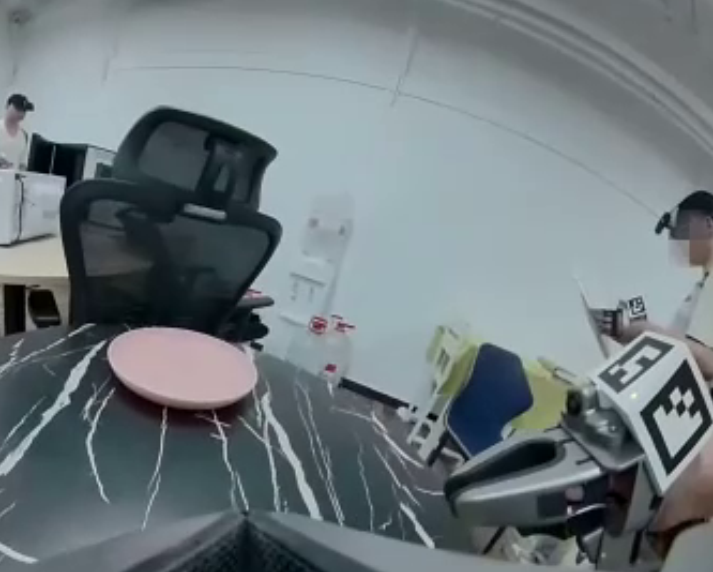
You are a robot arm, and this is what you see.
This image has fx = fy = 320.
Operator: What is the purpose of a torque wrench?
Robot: A torque wrench is used to tighten fasteners to a specified torque.
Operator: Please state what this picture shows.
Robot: The picture shows a pink plate on a black table with white veining, with a mesh office chair behind it and a gripper bearing square markers at the right.
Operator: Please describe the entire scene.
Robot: A dark, marble-patterned table holding a shallow pink dish occupies the foreground, and a black mesh office chair stands behind it. A metallic gripper with black-and-white markers extends from the right, near a blue chair. The room has pale walls, and people wearing dark caps are visible at the left and right edges.
Operator: Ranking the black office chair seen at (x=174, y=221) and point (x=157, y=118) by distance from the camera, which comes out farther?
Robot: the black office chair seen at (x=174, y=221)
Operator: Under 69 cm from the camera, point (x=189, y=438)? Yes or no?
Robot: yes
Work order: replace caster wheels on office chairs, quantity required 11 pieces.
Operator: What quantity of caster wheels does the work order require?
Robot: 11 pieces
Operator: How far is point (x=238, y=84) from me, looking through this camera, in cm?
Robot: about 228.2 cm
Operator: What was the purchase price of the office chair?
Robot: The photo cannot show that.
